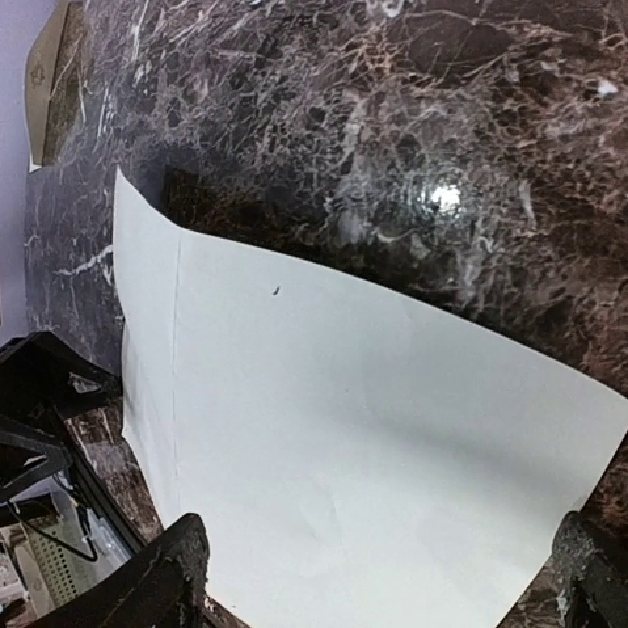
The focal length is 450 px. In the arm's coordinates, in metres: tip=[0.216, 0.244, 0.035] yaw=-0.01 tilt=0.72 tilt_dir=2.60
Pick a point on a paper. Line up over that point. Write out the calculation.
Paper: at (382, 460)
Spot straight below the gripper: (440, 496)
Gap right in the image: about -0.020 m
Gap up in the image: about 0.006 m
Image right, in the arm's axes = (cos(yaw), sin(yaw)) = (cos(-0.01), sin(-0.01)) = (1.000, -0.010)
Image up, in the arm's axes = (-sin(yaw), cos(yaw)) = (0.010, 1.000)
Move = gap right * image right + gap up * image up = -0.020 * (1.000, -0.010) + 0.006 * (0.010, 1.000) = (-0.020, 0.006) m
Target = tip + move = (0.216, 0.244) + (-0.020, 0.006) = (0.196, 0.250) m
Distance to move = sqrt((-0.020)^2 + 0.006^2) = 0.021 m
Lined up already (within 0.02 m)? 0.021 >= 0.02, so no
